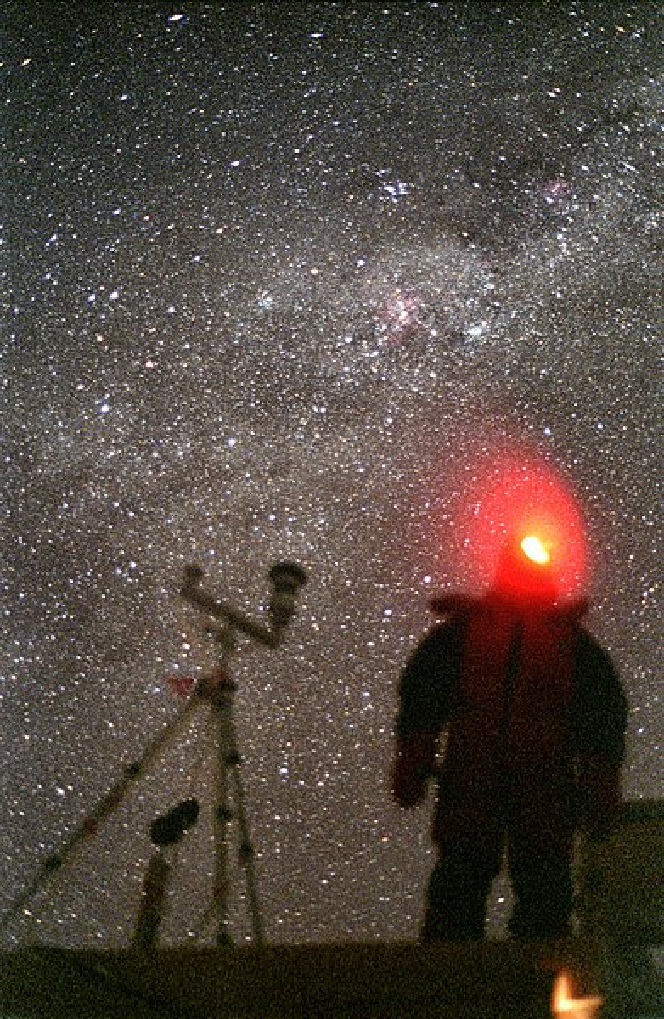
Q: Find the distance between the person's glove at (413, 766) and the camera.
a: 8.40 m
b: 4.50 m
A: b
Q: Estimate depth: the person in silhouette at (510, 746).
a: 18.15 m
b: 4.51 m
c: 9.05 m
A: b
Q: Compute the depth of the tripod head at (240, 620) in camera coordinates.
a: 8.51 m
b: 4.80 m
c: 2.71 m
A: b
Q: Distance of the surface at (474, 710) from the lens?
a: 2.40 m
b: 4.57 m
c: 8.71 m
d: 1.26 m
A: b
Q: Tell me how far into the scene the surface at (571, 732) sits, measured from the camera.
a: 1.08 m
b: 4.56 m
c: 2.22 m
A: b
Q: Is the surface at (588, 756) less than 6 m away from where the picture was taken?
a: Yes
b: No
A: a
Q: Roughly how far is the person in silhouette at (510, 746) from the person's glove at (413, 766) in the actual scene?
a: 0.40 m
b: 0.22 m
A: a
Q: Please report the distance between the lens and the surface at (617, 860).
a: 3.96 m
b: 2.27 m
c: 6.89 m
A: a
